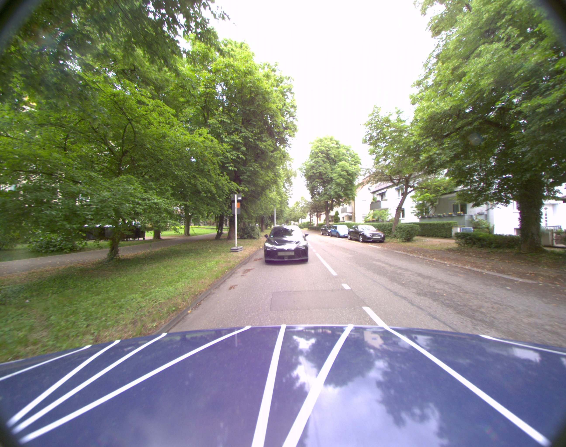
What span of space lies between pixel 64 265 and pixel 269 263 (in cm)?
752

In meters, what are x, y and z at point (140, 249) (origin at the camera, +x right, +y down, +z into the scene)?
(-8.54, 1.42, 11.80)

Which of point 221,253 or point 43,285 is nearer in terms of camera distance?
point 43,285

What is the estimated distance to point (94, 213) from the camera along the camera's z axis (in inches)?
149

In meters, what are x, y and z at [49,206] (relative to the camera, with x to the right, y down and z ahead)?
(-4.15, -0.33, 3.52)

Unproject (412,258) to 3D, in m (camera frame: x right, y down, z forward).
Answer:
(5.76, 1.47, 8.88)

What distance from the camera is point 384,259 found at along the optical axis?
29.7 feet

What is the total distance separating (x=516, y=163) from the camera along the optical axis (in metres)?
6.41

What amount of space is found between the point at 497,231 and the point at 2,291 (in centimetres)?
2534

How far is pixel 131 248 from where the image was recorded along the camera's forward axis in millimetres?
12206

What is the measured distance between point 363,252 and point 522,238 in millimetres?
5997

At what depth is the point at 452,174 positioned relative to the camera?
706cm

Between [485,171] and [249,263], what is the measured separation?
42.8 ft

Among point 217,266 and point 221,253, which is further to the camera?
point 221,253

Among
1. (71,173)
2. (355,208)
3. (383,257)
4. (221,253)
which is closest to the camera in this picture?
(71,173)

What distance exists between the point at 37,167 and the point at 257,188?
35.7 feet

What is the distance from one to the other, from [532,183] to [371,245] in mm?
8241

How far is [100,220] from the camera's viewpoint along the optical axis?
3900mm

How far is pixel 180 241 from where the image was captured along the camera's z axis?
59.0 feet

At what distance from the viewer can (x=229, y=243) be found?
564 inches

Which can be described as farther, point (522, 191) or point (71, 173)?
point (522, 191)

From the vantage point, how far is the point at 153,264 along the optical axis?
7724mm

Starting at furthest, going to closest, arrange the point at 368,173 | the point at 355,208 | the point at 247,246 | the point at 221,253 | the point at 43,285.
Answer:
the point at 355,208, the point at 368,173, the point at 247,246, the point at 221,253, the point at 43,285
